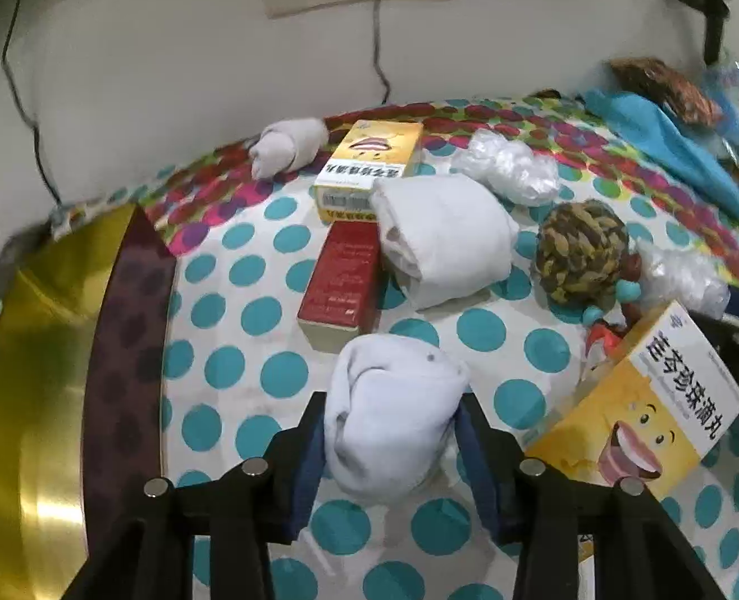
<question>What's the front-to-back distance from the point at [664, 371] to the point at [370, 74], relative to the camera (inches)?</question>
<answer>8.0</answer>
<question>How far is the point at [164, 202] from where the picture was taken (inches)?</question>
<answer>10.2</answer>
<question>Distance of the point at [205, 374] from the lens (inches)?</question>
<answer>6.4</answer>
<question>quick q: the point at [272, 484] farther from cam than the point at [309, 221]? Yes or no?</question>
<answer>no</answer>
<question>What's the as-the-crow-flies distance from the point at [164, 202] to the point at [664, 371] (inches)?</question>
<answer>13.6</answer>
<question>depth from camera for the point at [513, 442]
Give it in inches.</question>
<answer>3.3</answer>
